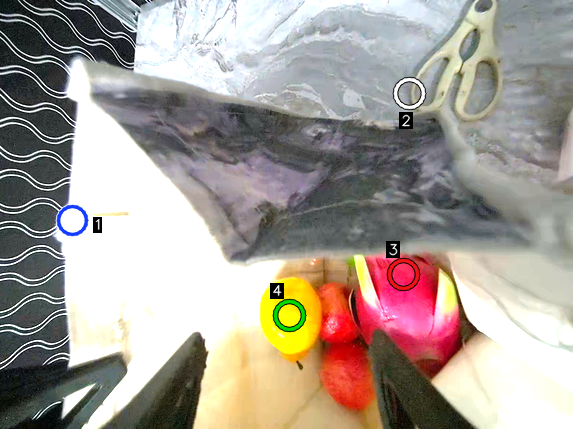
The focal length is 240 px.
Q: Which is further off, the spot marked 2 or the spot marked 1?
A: The spot marked 2.
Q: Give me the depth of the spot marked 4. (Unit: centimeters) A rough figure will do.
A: 23 cm.
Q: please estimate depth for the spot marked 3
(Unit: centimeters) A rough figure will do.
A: 20 cm.
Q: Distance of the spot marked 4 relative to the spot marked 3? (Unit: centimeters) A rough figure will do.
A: 11 cm.
